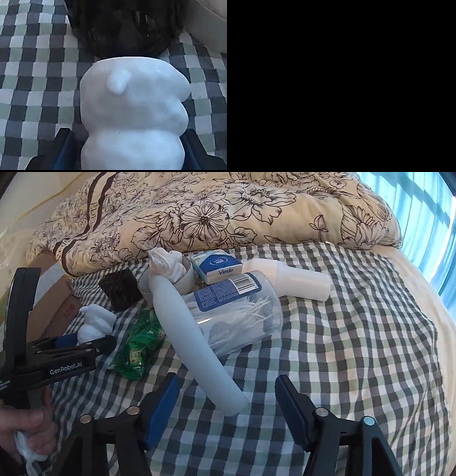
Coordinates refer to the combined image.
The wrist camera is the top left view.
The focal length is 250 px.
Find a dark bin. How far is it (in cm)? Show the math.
Position in the image: (127, 9)
Opposite edges: (67, 11), (188, 7)
Span in the image = √((188 − 67)² + (11 − 7)²) = 121 px
True span ≈ 7.1 cm
Distance = focal length × true span ÷ span in the image = 250 × 7.1 ÷ 121 = 14.7 cm
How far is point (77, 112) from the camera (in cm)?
13.2
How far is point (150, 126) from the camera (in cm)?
9.1
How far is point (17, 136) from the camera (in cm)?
12.1
